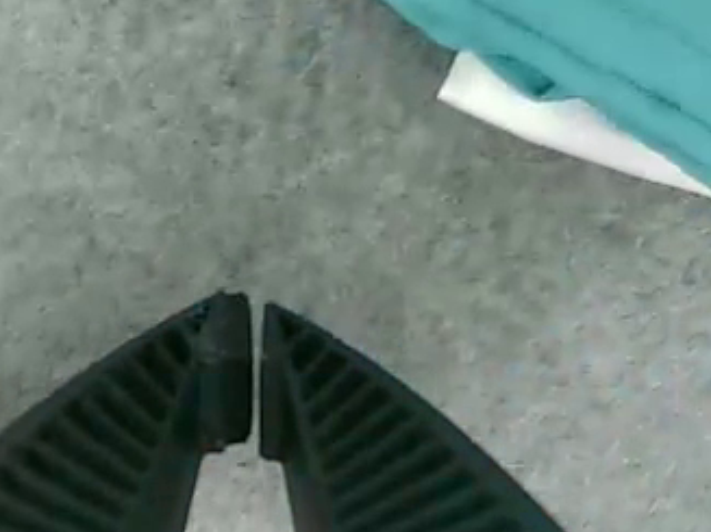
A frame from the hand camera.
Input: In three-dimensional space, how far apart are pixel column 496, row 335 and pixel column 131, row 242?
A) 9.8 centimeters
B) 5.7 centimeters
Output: A) 9.8 centimeters
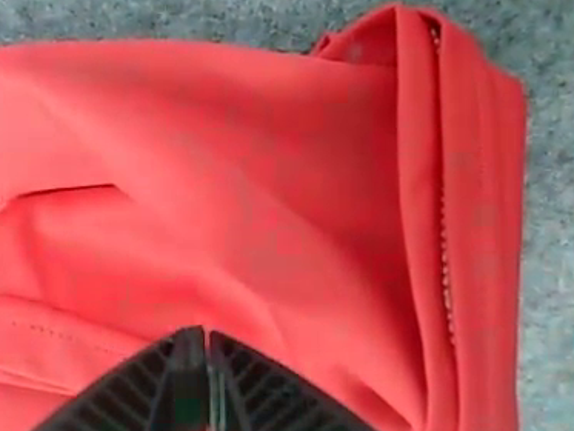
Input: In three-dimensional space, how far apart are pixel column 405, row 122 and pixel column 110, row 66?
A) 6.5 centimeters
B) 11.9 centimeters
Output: A) 6.5 centimeters
